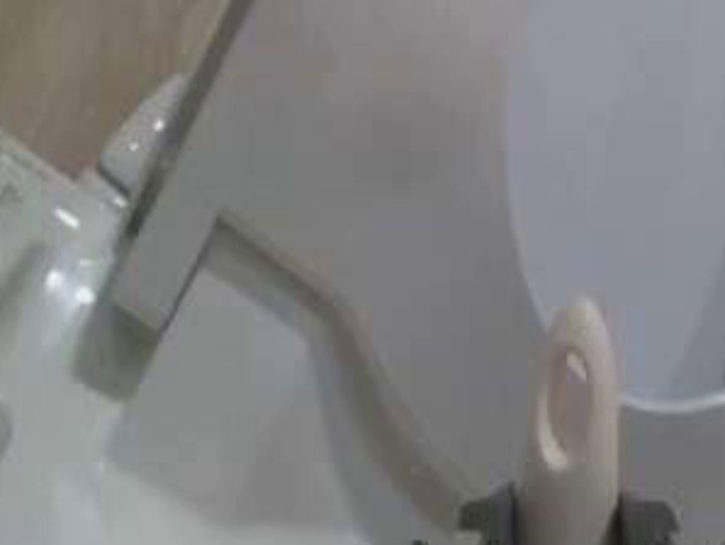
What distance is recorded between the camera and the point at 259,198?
32.6cm

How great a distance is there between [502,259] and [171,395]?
5.57 inches

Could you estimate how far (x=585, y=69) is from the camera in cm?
41.2

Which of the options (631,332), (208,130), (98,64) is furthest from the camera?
(98,64)

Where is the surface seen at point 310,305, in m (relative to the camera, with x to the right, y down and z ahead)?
(-0.021, 0.010, 0.347)

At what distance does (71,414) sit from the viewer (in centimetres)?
34.4

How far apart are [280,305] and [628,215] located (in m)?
0.197

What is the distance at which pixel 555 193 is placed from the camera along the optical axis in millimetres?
398

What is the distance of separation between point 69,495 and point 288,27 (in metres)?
0.157

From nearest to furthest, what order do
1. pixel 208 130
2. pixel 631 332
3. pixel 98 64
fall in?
pixel 208 130 < pixel 631 332 < pixel 98 64

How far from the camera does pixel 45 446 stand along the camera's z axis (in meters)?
0.333

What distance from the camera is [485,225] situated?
0.326 m

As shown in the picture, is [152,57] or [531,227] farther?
[152,57]

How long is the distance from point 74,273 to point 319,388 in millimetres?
110

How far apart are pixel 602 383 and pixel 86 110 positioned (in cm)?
49.6

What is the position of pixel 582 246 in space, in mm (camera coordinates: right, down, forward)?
(115, -10, 405)

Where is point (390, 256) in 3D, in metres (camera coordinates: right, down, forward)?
(0.012, -0.005, 0.327)

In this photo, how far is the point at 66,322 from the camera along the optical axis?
1.177 ft

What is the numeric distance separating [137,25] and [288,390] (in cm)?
31.9

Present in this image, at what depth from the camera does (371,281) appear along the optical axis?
13.04 inches

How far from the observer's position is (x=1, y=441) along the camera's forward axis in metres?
0.332

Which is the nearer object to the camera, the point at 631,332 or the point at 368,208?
the point at 368,208

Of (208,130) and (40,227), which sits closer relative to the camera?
(208,130)
